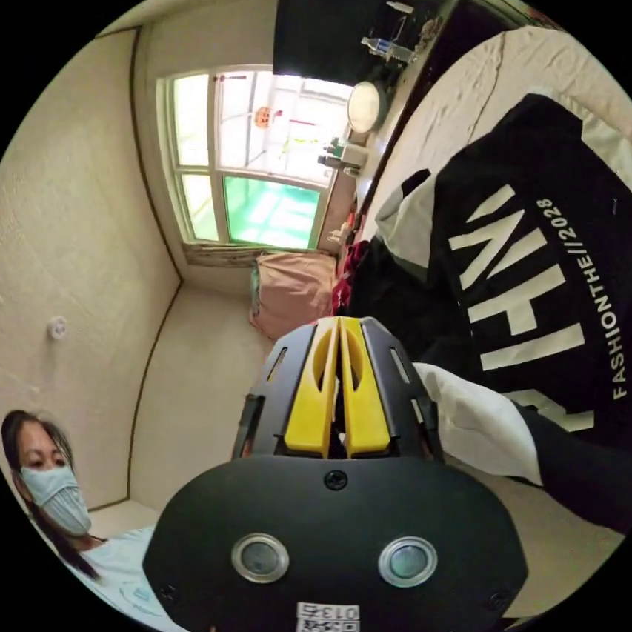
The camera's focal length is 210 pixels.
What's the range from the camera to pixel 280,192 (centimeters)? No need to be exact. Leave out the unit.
154
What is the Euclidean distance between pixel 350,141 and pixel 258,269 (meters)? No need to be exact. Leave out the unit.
1.35
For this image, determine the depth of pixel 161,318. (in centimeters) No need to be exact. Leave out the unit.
219
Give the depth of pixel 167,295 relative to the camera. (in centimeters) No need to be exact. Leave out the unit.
226
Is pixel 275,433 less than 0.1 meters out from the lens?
Yes.
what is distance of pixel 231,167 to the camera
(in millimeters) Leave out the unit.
1371
